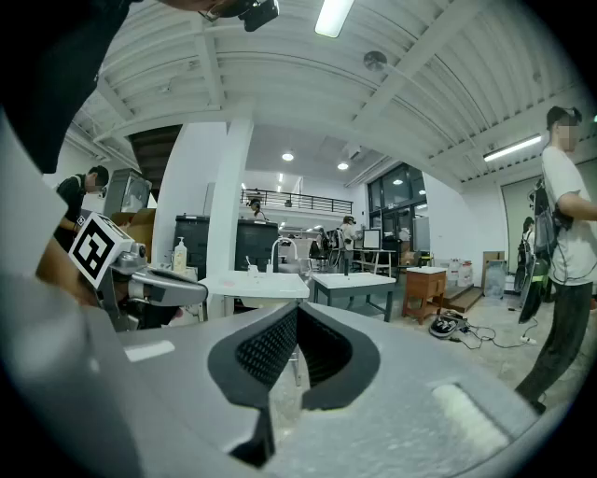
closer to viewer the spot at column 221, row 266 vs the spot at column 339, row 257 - The spot at column 221, row 266
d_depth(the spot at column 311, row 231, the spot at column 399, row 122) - 5.01 m
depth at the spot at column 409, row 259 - 3.25 m
